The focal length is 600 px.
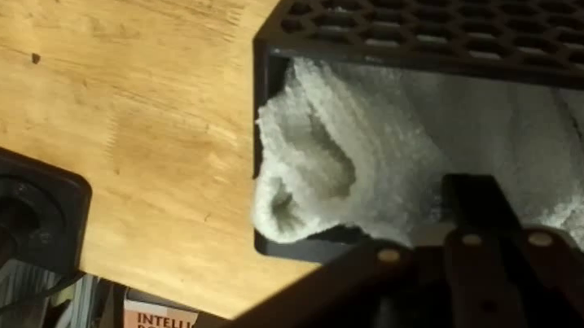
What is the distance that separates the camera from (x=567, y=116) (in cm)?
16.6

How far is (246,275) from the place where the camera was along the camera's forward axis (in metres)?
0.41

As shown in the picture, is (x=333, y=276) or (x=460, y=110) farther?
(x=460, y=110)

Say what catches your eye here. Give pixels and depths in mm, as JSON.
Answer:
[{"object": "white towel", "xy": [369, 145], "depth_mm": 158}, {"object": "black box", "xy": [476, 19], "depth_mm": 192}]

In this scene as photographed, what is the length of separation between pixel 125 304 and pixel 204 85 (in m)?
0.67

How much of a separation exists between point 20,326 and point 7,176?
4.271 feet

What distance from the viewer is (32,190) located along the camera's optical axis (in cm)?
38.4

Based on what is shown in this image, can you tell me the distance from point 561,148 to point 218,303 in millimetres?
310

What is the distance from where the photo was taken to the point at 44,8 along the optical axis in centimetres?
32.8

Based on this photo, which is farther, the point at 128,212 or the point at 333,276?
the point at 128,212

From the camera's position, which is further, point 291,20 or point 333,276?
point 291,20

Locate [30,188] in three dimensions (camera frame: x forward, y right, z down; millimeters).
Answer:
(384, -156, 14)

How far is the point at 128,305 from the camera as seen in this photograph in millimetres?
930

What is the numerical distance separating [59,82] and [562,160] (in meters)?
0.28

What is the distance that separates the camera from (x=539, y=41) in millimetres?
180

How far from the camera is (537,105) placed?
0.554 feet

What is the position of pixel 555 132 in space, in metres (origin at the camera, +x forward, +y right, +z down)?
(0.162, 0.075, -0.009)

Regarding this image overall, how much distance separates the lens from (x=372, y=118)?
0.16 meters
